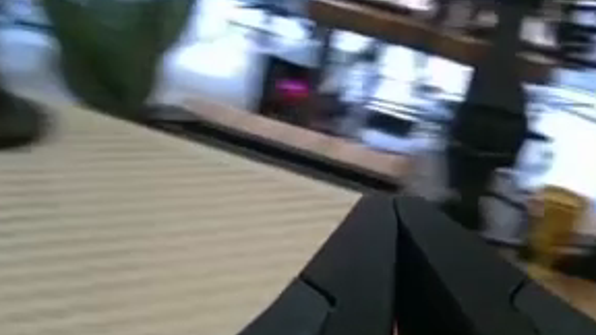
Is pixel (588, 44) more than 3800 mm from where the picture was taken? No.
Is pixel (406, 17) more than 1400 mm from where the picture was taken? Yes.
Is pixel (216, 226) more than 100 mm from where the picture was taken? Yes.
